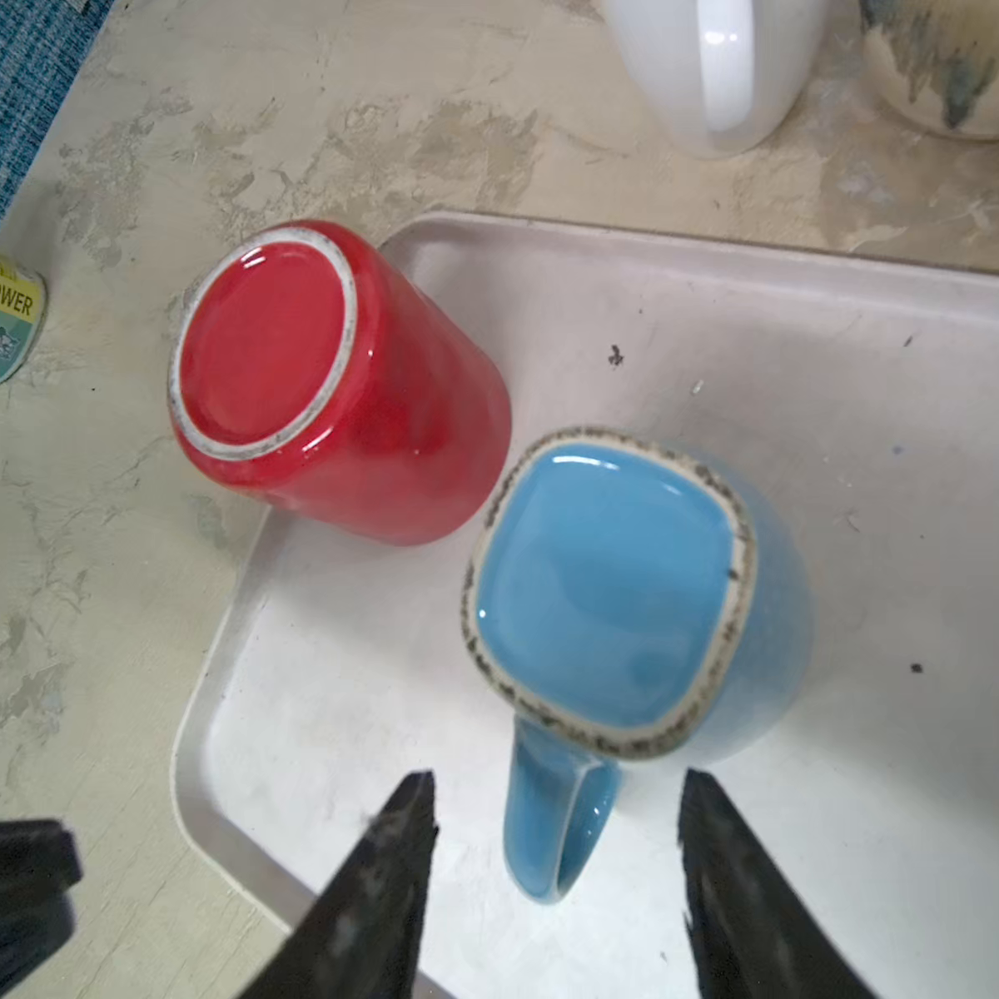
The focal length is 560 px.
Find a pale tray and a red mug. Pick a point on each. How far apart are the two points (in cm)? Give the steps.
Pale tray: pixel (977, 606), depth ≈ 16.6 cm
Red mug: pixel (287, 364), depth ≈ 16.7 cm
Gap in the image plane ≈ 21.6 cm
Depth gap = 16.7 − 16.6 = 0.1 cm
Total distance = √(gap in the image plane² + depth gap²) = √(21.6² + 0.1²) = 21.6 cm
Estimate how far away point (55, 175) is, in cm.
41.1
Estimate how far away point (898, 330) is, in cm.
19.1
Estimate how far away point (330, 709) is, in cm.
23.0
